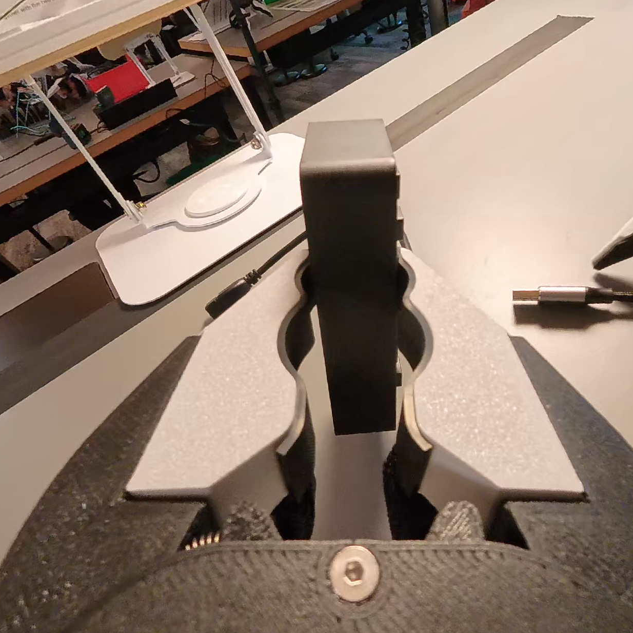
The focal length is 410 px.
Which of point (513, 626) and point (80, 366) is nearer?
point (513, 626)

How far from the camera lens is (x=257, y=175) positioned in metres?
0.395

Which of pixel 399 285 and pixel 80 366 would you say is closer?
pixel 399 285

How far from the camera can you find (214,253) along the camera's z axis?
33.1 cm

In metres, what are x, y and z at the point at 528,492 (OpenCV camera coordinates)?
(0.033, 0.027, 0.062)

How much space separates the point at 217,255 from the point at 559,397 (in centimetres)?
28.8

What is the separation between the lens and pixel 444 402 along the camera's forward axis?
0.253 feet

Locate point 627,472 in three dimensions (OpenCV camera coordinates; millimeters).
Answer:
(50, 25, 63)

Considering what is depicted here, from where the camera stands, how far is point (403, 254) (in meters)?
0.125

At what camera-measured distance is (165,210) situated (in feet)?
1.338

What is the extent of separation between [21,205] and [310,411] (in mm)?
1595

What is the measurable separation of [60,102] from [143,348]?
1.900 m

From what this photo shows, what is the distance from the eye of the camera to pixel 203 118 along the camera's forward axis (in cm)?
147.7

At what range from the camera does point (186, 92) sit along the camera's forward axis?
1422 millimetres

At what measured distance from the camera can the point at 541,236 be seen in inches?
9.19

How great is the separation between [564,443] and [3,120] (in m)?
2.084
